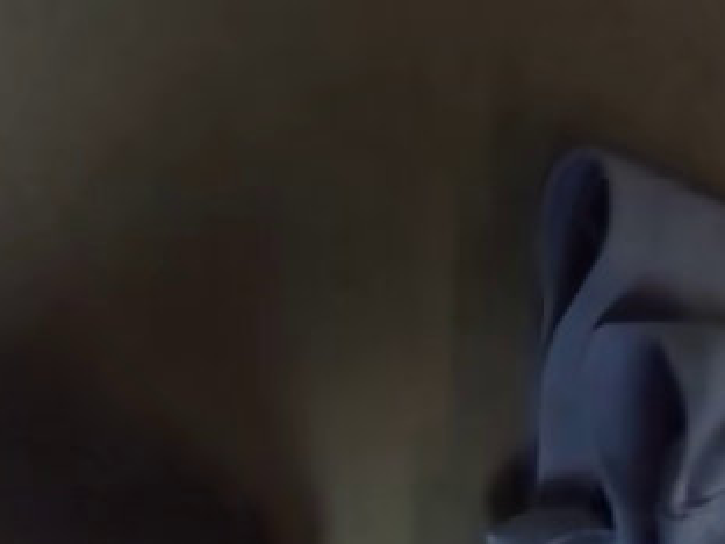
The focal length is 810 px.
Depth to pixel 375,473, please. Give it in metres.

About 0.128 m from the camera.

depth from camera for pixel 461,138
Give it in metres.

Close to 0.142 m.

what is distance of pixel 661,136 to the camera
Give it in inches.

6.6 in.

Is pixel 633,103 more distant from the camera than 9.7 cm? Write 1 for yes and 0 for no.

1

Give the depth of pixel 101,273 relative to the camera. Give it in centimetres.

11.1 cm.

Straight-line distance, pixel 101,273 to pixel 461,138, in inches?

The distance is about 2.6 in.

